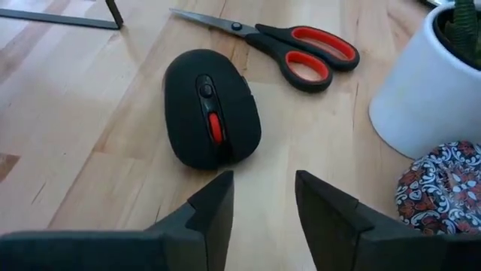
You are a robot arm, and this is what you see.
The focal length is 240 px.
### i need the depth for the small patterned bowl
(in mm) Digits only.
119

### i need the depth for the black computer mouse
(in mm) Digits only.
151

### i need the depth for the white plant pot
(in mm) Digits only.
137

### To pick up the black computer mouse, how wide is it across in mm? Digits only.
59

